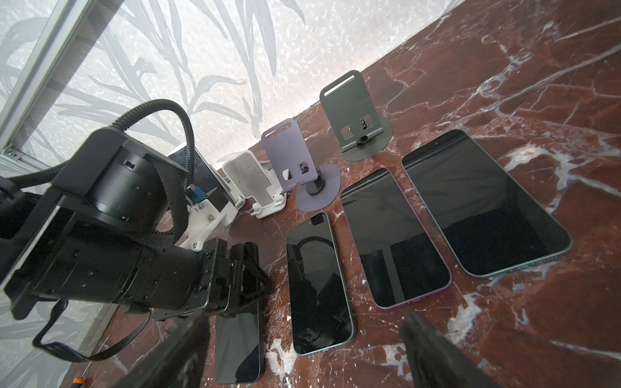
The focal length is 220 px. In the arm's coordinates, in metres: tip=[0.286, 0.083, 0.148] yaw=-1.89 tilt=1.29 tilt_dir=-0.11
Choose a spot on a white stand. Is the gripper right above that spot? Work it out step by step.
White stand: at (251, 181)
Where the gripper would land: (399, 364)
Gap right in the picture ≈ -0.148 m
Gap up in the picture ≈ 0.237 m
Picture right, in the arm's axes = (cos(yaw), sin(yaw)) = (cos(-1.89), sin(-1.89)) = (-0.314, -0.949)
Picture up, in the arm's axes = (-sin(yaw), cos(yaw)) = (0.949, -0.314)
Move = gap right × picture right + gap up × picture up = -0.148 × (-0.314, -0.949) + 0.237 × (0.949, -0.314) = (0.271, 0.066) m
New position = tip + move = (0.286, 0.083) + (0.271, 0.066) = (0.557, 0.149) m
Distance to move = √(0.271² + 0.066²) = 0.279 m
Lined up (within 0.02 m)? 0.279 ≥ 0.02, so no
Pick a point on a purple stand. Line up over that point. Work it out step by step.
Purple stand: at (295, 161)
Where the gripper would land: (399, 364)
Gap right in the picture ≈ -0.053 m
Gap up in the picture ≈ 0.207 m
Picture right, in the arm's axes = (cos(yaw), sin(yaw)) = (cos(-1.89), sin(-1.89)) = (-0.314, -0.949)
Picture up, in the arm's axes = (-sin(yaw), cos(yaw)) = (0.949, -0.314)
Move = gap right × picture right + gap up × picture up = -0.053 × (-0.314, -0.949) + 0.207 × (0.949, -0.314) = (0.213, -0.015) m
New position = tip + move = (0.286, 0.083) + (0.213, -0.015) = (0.499, 0.068) m
Distance to move = √(0.213² + (-0.015)²) = 0.214 m
Lined up before the move (within 0.02 m)? 0.214 ≥ 0.02, so no
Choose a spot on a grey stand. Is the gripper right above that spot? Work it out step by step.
Grey stand: at (356, 111)
Where the gripper would land: (399, 364)
Gap right in the picture ≈ 0.041 m (as if seen from straight overhead; perspective puts the point's pixel left of the landing spot)
Gap up in the picture ≈ 0.245 m
Picture right, in the arm's axes = (cos(yaw), sin(yaw)) = (cos(-1.89), sin(-1.89)) = (-0.314, -0.949)
Picture up, in the arm's axes = (-sin(yaw), cos(yaw)) = (0.949, -0.314)
Move = gap right × picture right + gap up × picture up = 0.041 × (-0.314, -0.949) + 0.245 × (0.949, -0.314) = (0.220, -0.116) m
New position = tip + move = (0.286, 0.083) + (0.220, -0.116) = (0.506, -0.033) m
Distance to move = √(0.220² + (-0.116)²) = 0.249 m
Lined up (within 0.02 m)? 0.249 ≥ 0.02, so no
